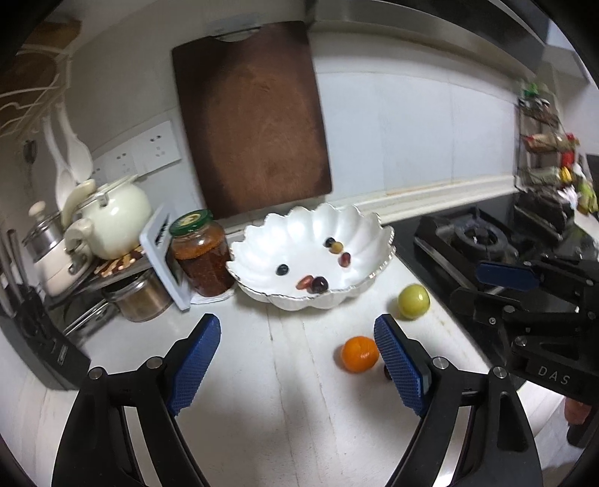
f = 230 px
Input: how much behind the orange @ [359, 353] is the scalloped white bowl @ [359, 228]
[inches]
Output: Approx. 8.5 inches.
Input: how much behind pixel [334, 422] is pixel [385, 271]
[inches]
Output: Approx. 7.3 inches.
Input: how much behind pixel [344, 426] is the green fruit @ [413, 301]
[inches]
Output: Approx. 3.1 inches.
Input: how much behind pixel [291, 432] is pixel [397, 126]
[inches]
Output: Approx. 10.1 inches.
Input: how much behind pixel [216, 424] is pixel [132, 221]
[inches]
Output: Approx. 4.6 inches.
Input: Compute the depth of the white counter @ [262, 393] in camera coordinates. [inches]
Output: Approx. 9.6 inches.
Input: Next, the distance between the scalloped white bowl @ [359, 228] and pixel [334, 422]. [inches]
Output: Approx. 13.9 inches.
